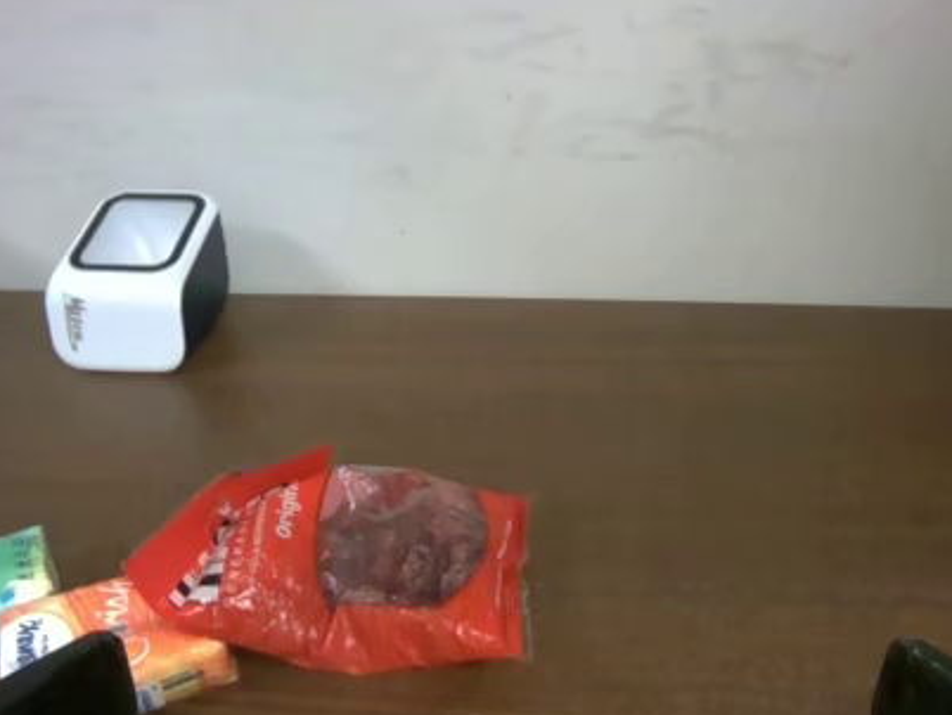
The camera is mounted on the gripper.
the red bag actual length (metres) = 0.142
straight-line distance the scanner seen at (136, 280) to the red bag seen at (342, 562) (metres) = 0.283
the scanner breadth (metres) = 0.122
the red bag breadth (metres) = 0.085
range to the red bag (metres) = 0.309
